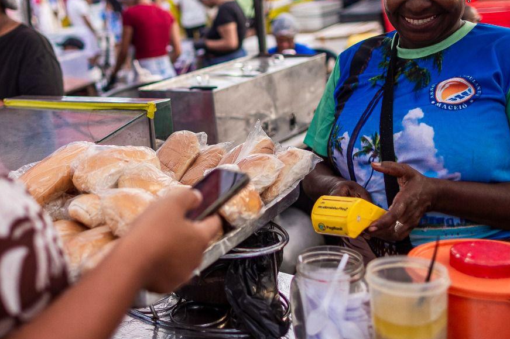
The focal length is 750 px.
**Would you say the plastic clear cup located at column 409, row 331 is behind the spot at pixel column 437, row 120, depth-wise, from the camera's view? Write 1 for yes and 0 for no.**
0

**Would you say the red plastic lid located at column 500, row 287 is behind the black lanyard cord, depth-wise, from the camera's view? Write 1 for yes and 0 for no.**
0

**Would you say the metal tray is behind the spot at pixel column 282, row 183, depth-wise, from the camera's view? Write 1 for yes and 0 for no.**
0

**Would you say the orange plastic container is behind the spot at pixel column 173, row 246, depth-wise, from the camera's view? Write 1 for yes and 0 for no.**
1

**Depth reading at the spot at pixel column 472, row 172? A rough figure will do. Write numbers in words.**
fifty-eight inches

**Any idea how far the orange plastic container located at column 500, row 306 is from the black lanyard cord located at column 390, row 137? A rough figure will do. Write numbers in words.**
twenty-four inches

